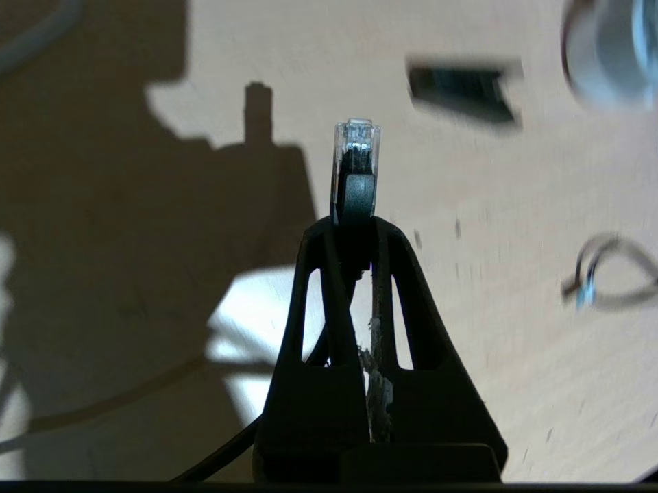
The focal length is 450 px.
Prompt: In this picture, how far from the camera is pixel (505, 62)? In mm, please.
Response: 259

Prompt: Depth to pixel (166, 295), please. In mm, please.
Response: 210

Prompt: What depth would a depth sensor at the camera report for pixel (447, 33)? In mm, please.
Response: 245

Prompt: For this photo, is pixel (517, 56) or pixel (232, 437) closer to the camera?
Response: pixel (232, 437)

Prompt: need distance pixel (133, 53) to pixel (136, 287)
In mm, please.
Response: 108

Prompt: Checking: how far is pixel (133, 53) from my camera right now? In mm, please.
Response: 201

